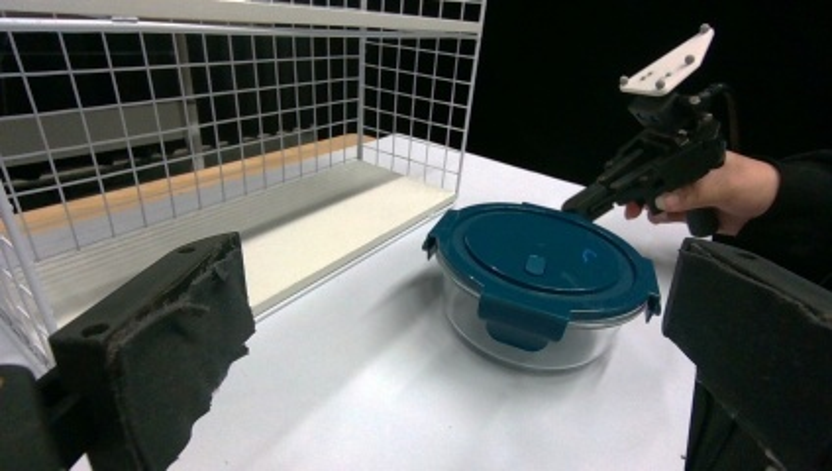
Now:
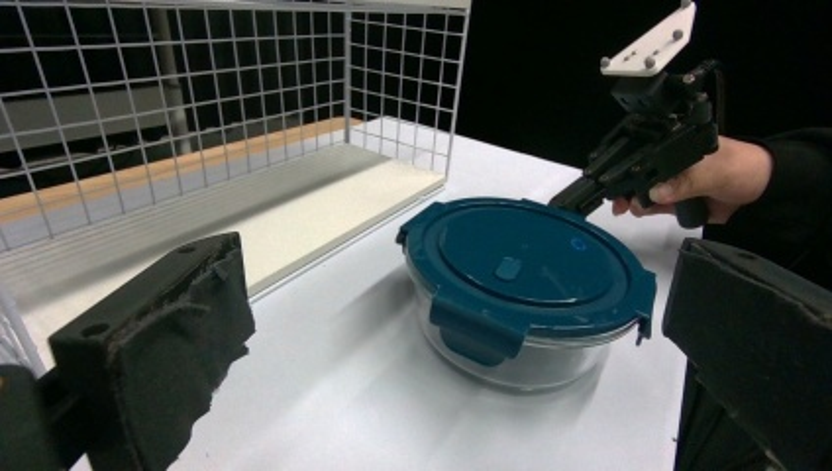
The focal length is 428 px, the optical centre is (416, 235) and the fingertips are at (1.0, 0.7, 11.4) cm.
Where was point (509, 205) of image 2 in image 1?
[525, 209]
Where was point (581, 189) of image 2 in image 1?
[593, 194]
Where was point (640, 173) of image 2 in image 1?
[648, 183]
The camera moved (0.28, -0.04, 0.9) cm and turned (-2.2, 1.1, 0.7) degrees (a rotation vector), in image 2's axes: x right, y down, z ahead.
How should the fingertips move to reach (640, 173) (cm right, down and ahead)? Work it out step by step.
In image 1: (648, 183)
Lens distortion: small
Without the rotation = (648, 183) rotated by (2.2, -1.1, -0.7) degrees = (638, 164)
Shift in y = 164 - 173 = -9 px, too small to triangulate
Depth by eye: about 31.2 cm
Right of the camera: about 16.5 cm
Down from the camera: about -4.6 cm
Offset = (right, down, depth) - fingertips = (16.5, -4.6, 31.2) - (1.0, 0.7, 11.4) = (15.5, -5.3, 19.8) cm
Between the fingers? no
